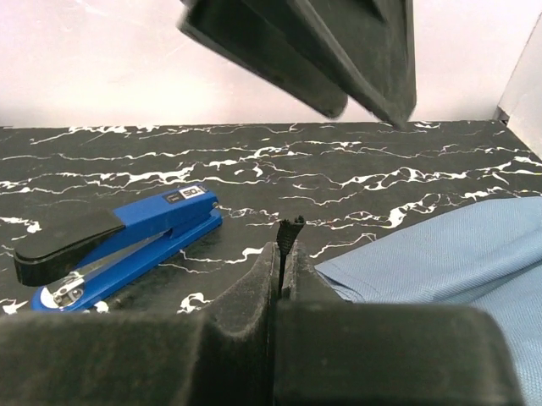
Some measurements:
The length of the blue stapler at pixel [128, 237] is what, in cm? Round it. Don't use digits.
=> fifteen centimetres
please estimate depth for the blue stapler at pixel [128, 237]
[cm] Round it. Don't use digits.
=> twenty-six centimetres
